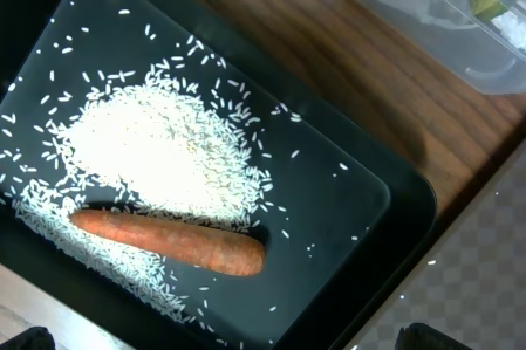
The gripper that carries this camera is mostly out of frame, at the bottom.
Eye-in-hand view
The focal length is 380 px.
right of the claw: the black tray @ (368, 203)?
Yes
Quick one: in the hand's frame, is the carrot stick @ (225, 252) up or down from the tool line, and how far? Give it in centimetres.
5.7 cm down
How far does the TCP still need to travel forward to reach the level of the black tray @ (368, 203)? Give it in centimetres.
16.4 cm
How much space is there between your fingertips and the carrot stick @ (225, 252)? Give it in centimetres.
14.6 cm
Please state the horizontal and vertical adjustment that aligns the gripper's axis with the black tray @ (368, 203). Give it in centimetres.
9.8 cm right, then 3.6 cm down
